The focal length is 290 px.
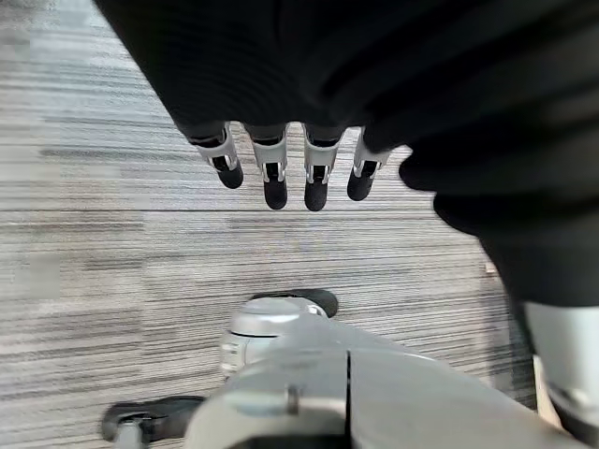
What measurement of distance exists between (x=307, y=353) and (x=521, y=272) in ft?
0.33

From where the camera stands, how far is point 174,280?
552 mm

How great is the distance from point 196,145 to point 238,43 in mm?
71

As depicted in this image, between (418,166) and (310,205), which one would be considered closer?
(418,166)

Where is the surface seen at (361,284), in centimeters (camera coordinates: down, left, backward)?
(9.0, -11.5, -60.3)

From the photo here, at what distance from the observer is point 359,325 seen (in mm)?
589

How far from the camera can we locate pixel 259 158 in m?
0.15

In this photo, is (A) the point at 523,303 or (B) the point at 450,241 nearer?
(A) the point at 523,303

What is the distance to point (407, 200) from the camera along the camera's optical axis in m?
0.66

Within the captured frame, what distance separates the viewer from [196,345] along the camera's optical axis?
53.2cm

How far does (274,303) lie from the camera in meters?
0.30

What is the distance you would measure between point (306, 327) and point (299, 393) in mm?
119

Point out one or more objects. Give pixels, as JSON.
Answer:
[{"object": "grey floor", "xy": [85, 235]}]

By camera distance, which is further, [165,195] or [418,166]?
[165,195]

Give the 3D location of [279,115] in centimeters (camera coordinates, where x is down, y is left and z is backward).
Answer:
(-3.8, 0.8, -8.8)

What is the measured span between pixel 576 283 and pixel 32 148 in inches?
31.59

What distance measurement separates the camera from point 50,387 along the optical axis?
18.59 inches

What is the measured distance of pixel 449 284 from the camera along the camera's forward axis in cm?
66.6
